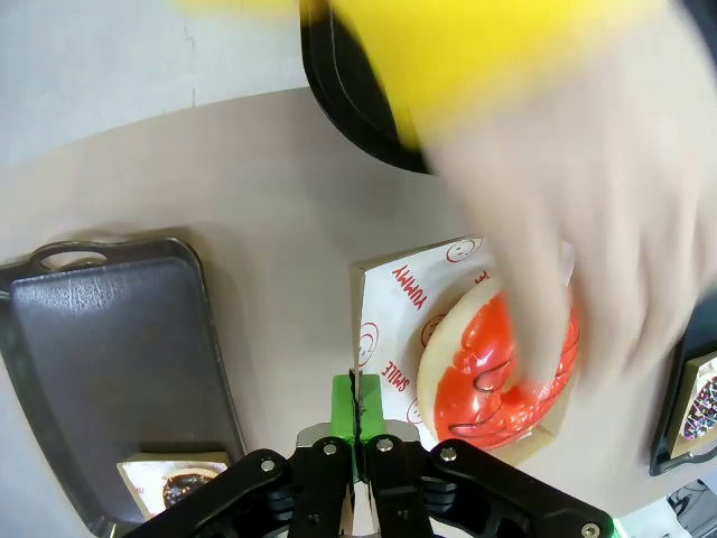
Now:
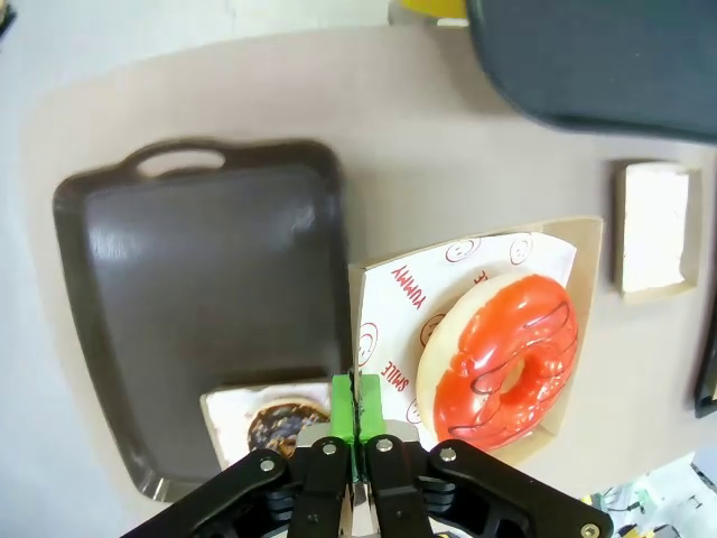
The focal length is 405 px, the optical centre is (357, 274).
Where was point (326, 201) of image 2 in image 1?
[200, 291]
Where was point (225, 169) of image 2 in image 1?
[108, 263]
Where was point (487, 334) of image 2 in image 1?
moved
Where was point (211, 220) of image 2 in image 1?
[106, 309]
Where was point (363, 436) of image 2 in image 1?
on the gripper
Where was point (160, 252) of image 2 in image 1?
[73, 336]
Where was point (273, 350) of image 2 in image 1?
[177, 424]
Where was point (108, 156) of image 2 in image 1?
[23, 247]
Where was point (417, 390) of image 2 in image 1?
moved
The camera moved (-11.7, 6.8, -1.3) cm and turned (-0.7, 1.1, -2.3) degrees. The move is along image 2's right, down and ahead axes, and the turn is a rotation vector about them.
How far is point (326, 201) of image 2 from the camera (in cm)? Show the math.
Match in image 1: (200, 291)
Lens distortion: too large to triangulate
Depth by eye ≈ 34.7 cm
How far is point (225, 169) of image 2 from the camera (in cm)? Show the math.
Match in image 1: (108, 263)
Lens distortion: too large to triangulate
Depth by eye ≈ 33.5 cm
